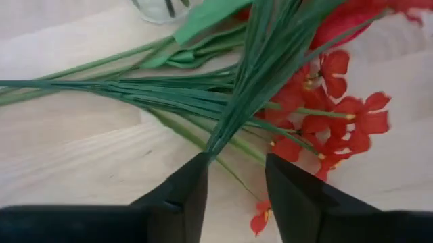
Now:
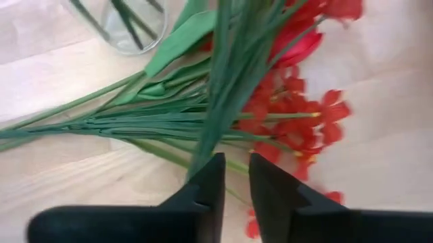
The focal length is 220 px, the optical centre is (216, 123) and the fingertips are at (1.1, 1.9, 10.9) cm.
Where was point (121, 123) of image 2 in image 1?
[144, 91]
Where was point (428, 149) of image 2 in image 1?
out of view
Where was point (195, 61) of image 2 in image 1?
[230, 29]
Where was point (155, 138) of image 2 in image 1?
[176, 112]
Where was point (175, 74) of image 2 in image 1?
[207, 42]
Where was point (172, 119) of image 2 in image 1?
[197, 96]
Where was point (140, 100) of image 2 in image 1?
[166, 67]
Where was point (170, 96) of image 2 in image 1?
[198, 66]
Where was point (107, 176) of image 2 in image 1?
[135, 149]
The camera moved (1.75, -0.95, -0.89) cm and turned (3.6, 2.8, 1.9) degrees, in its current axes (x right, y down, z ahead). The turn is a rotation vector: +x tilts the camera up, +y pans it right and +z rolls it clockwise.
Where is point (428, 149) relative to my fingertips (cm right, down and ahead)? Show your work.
Match in image 1: out of view, so can't triangulate
Depth by eye ≈ 17.2 cm
Right of the camera ≈ 16.8 cm
Down from the camera ≈ 2.1 cm
From the fingertips = (right, down, depth) - fingertips = (16.8, 2.1, 17.2) - (1.1, 1.9, 10.9) = (15.7, 0.2, 6.3) cm
Between the fingers? no
